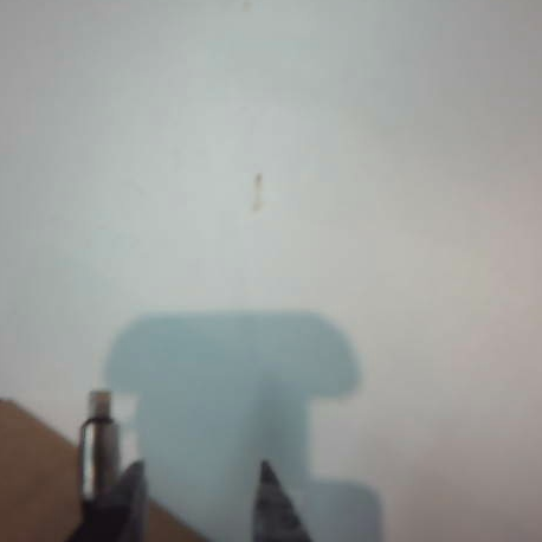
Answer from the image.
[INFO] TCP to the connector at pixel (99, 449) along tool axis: 23 millimetres
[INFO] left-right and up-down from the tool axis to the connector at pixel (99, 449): left: 27 millimetres and down: 20 millimetres
